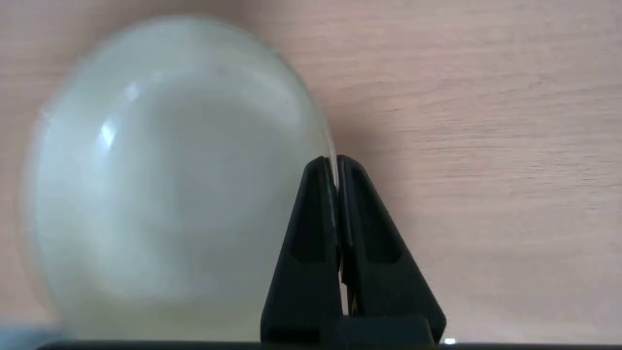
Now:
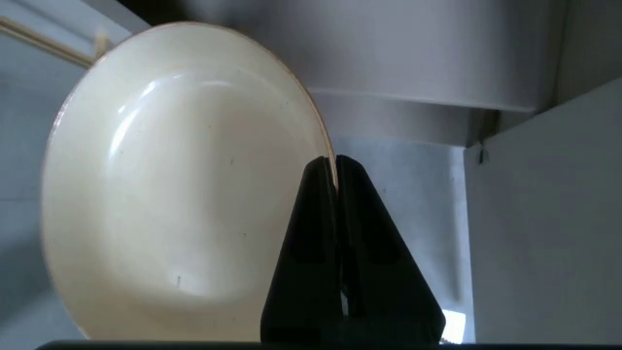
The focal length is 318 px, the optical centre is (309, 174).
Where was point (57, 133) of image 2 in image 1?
moved
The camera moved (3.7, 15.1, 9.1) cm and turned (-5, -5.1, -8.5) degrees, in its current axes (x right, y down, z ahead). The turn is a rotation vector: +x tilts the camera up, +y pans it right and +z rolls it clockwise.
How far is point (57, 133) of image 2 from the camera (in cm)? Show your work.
Match in image 1: it moved, so can't triangulate
Depth by eye ≈ 16.2 cm
